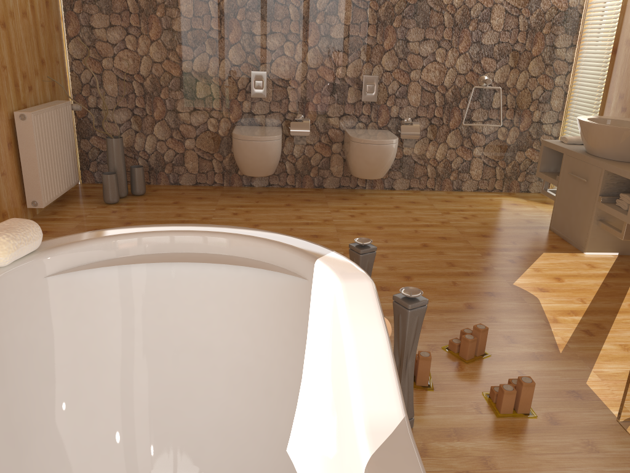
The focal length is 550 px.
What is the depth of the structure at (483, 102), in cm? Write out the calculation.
Edges: (482, 75), (482, 125)
True size ≈ 40.4 cm
Size in the image = 125 − 75 = 50 px
Distance = focal length × true size ÷ size in the image = 550 × 40.4 ÷ 50 = 444.4 cm
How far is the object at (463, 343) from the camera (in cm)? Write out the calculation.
Edges: (441, 348), (485, 347)
True size ≈ 17.7 cm
Size in the image = √((485 − 441)² + (348 − 347)²) = 44 px
Distance = focal length × true size ÷ size in the image = 550 × 17.7 ÷ 44 = 221.2 cm
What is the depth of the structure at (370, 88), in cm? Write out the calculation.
Edges: (370, 75), (369, 101)
True size ≈ 20.8 cm
Size in the image = √((370 − 369)² + (101 − 75)²) = 26 px
Distance = focal length × true size ÷ size in the image = 550 × 20.8 ÷ 26 = 440.0 cm
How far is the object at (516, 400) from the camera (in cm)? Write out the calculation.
Edges: (482, 394), (533, 394)
True size ≈ 17.5 cm
Size in the image = 533 − 482 = 51 px
Distance = focal length × true size ÷ size in the image = 550 × 17.5 ÷ 51 = 188.7 cm
